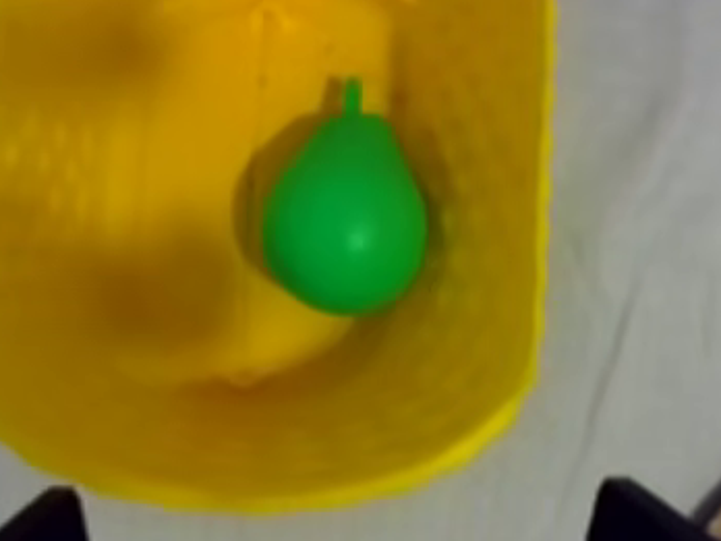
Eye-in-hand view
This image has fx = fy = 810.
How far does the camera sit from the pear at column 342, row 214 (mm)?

288 millimeters

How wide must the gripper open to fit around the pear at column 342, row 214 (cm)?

6.1 centimeters

